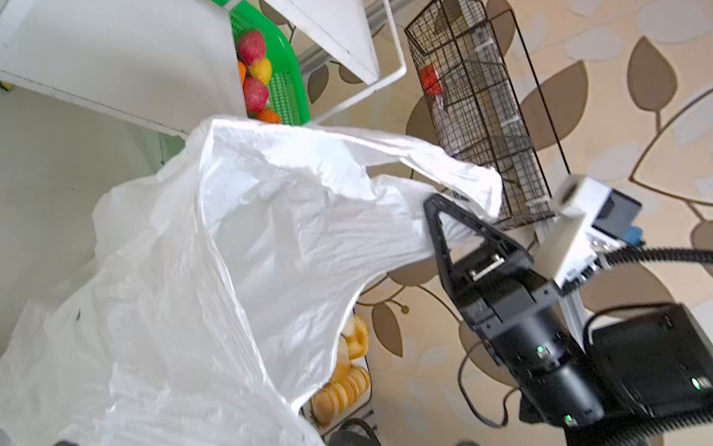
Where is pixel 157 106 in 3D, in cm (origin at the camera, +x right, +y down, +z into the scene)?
(-19.3, -10.6, 36.2)

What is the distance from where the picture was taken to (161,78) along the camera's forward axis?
376 mm

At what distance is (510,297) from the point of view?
332 mm

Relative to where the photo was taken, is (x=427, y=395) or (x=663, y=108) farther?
(x=427, y=395)

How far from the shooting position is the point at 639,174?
2.421 feet

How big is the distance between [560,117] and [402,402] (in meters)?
0.578

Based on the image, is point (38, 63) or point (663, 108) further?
point (663, 108)

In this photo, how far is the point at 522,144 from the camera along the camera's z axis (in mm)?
774

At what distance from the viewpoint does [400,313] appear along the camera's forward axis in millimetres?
886

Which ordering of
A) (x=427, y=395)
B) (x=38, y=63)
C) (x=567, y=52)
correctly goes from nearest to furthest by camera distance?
(x=38, y=63) → (x=567, y=52) → (x=427, y=395)

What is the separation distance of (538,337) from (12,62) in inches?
17.41

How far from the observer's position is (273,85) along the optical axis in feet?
2.683

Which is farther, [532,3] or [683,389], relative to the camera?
[532,3]

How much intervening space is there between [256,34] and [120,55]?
0.435 m

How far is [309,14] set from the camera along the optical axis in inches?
11.76

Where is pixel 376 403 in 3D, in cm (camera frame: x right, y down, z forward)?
(3.4, 36.7, 89.6)

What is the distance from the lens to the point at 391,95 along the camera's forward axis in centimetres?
92.7

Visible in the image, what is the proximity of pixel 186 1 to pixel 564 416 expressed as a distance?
539 mm

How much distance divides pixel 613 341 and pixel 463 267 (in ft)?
0.373

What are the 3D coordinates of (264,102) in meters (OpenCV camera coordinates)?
(-0.176, -0.211, 0.744)

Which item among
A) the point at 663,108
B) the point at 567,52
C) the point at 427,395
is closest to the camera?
the point at 663,108

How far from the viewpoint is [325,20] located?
324 millimetres

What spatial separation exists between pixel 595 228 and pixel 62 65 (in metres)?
0.437
